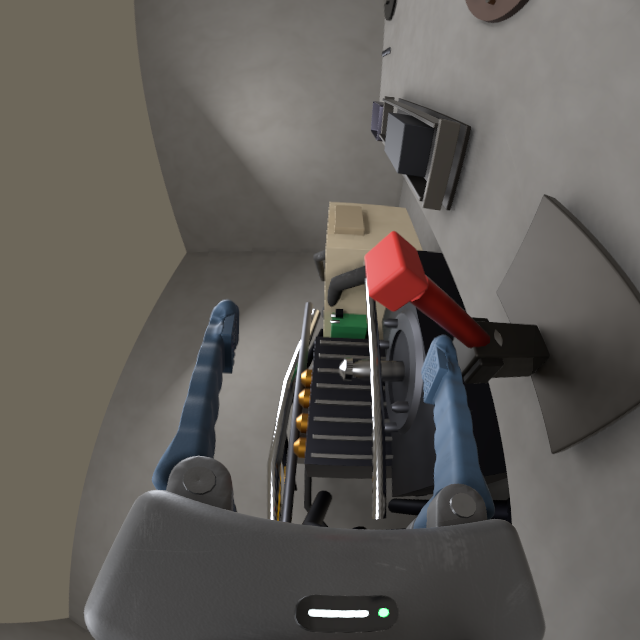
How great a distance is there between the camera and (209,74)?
6.111 ft

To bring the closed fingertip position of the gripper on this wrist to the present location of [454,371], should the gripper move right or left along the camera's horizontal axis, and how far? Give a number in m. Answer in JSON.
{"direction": "right", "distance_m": 0.064}

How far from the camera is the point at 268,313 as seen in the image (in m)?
2.961

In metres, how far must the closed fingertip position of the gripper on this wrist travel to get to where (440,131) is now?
0.312

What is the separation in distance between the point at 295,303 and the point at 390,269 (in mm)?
2970

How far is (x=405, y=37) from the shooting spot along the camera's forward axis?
44.8 cm

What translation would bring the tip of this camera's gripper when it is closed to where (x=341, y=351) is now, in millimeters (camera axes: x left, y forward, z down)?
(-109, 1328, 162)

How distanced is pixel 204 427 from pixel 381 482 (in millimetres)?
810

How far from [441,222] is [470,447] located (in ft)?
1.386

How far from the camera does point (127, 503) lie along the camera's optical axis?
5.114 ft

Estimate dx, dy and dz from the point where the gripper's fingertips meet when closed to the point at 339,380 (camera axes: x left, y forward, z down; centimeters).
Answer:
(-9.1, 121.1, 30.0)

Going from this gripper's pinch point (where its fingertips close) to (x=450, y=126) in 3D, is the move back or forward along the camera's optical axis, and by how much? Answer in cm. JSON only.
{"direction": "forward", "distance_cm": 8.9}

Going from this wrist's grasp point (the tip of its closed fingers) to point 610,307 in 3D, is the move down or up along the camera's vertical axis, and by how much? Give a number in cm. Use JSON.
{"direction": "up", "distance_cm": 1.9}

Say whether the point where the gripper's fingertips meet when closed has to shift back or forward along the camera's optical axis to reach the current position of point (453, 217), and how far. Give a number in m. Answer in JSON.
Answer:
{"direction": "forward", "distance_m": 0.191}

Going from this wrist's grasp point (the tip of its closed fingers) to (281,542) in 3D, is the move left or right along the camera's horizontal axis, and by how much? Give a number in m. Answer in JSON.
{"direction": "left", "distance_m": 0.018}

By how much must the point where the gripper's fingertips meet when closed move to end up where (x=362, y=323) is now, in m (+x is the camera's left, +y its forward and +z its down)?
(-0.252, 1.498, 0.009)

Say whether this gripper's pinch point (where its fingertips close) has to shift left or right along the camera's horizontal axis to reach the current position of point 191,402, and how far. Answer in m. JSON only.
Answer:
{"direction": "left", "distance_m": 0.057}

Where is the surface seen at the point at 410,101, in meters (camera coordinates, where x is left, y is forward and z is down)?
(-0.232, 0.517, -0.561)

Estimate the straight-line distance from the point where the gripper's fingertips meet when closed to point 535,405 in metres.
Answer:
0.188

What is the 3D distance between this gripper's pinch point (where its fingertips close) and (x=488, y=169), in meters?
0.284
